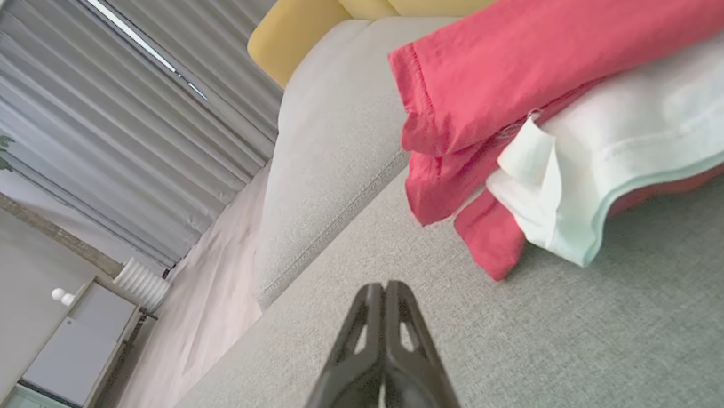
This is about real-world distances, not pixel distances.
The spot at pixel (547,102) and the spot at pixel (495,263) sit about 7.4 cm from each other.
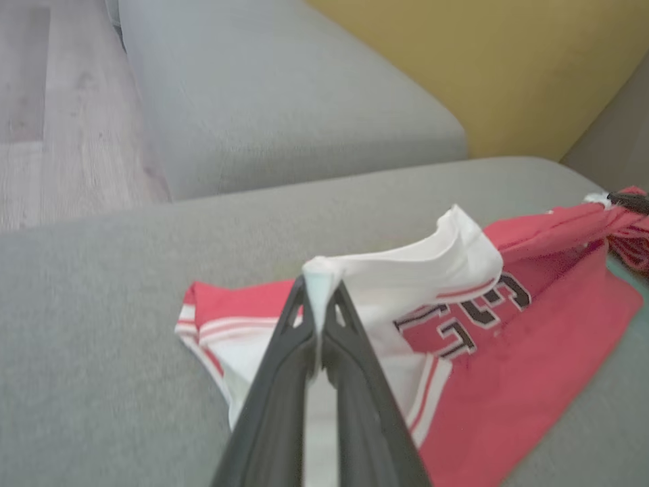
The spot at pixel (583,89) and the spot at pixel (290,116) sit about 59.4 cm from each other.
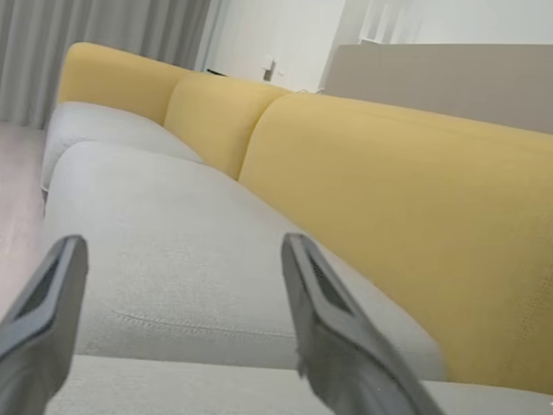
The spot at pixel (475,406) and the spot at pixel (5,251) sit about 124.4 cm from each other.
